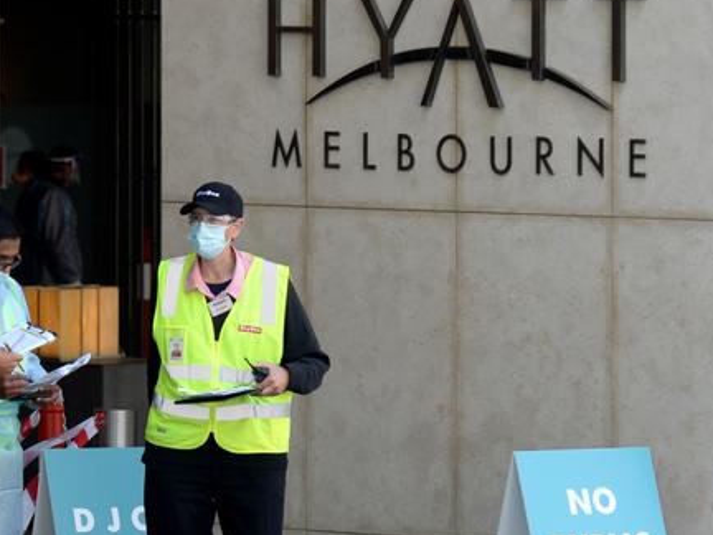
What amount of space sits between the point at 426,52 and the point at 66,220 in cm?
1287

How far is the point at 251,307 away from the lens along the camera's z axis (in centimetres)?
1580

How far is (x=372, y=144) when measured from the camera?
717 inches

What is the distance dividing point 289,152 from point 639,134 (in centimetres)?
172

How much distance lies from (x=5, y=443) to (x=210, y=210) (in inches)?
65.9

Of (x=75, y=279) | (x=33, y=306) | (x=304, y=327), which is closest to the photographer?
(x=304, y=327)

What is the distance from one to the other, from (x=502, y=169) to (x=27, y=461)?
2403 millimetres

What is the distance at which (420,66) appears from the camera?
1802 cm

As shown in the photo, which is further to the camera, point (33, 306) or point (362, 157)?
point (33, 306)

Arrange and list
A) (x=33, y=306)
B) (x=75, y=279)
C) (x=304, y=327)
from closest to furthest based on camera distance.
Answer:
1. (x=304, y=327)
2. (x=33, y=306)
3. (x=75, y=279)

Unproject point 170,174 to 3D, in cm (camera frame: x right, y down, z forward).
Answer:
(-79, -40, 1880)

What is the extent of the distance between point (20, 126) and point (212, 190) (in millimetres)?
25034

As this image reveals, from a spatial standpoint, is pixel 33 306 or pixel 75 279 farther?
pixel 75 279

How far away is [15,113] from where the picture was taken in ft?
134

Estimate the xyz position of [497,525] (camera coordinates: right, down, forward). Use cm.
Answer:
(57, 105, 1801)

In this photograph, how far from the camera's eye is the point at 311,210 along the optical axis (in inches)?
725

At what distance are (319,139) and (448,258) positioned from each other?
0.78m

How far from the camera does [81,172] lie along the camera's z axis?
1580 inches

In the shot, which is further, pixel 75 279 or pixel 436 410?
pixel 75 279

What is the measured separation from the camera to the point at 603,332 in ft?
57.8

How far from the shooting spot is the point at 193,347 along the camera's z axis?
51.7 feet

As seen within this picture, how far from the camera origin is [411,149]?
1809 centimetres

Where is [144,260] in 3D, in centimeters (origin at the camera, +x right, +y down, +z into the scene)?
(-150, -5, 3136)
